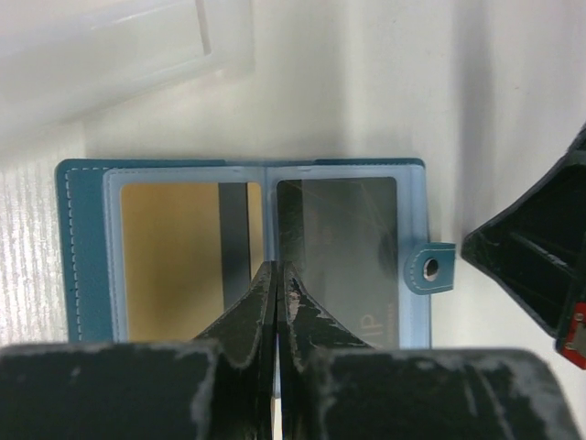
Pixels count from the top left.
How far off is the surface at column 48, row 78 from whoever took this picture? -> 107 mm from the camera.
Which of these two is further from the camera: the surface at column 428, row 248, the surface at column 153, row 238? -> the surface at column 428, row 248
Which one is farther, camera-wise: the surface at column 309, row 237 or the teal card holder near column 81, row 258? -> It would be the surface at column 309, row 237.
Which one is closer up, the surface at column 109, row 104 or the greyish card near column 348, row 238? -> The nearer one is the surface at column 109, row 104.
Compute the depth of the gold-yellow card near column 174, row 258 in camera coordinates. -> It's roughly 147 mm from the lens.
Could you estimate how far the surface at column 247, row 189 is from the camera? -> 156 mm or so.
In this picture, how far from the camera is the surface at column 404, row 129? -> Depth: 191 mm.
